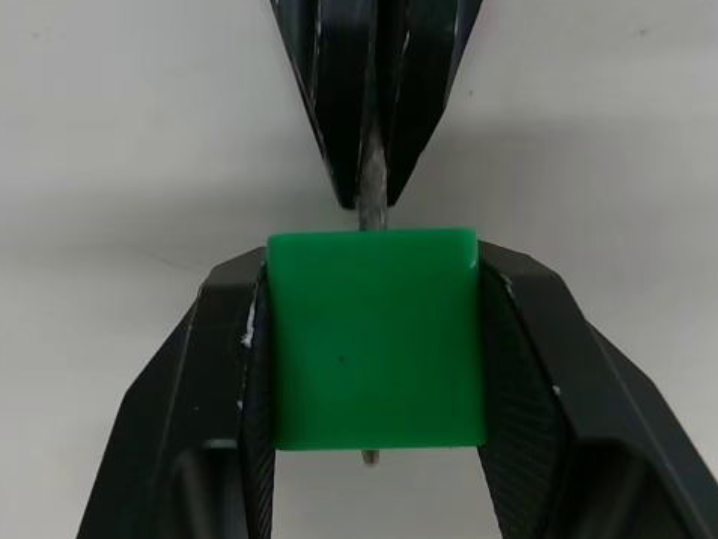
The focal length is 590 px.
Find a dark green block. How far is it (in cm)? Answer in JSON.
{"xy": [372, 309], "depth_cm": 7.9}
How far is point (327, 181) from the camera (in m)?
0.100
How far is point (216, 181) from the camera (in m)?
0.101
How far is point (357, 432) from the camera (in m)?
0.078
